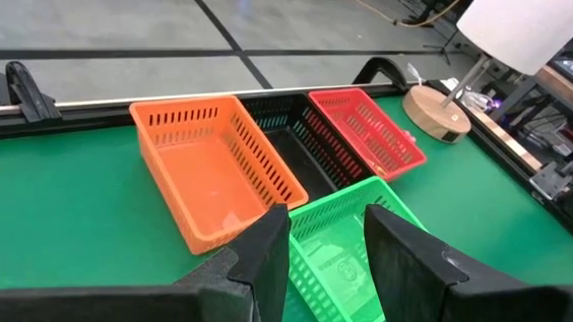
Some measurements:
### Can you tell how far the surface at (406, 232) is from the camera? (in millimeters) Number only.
82

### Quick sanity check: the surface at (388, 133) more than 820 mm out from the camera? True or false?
false

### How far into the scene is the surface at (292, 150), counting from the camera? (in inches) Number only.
16.9

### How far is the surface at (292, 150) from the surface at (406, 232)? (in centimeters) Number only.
34.8

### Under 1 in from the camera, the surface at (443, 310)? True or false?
false

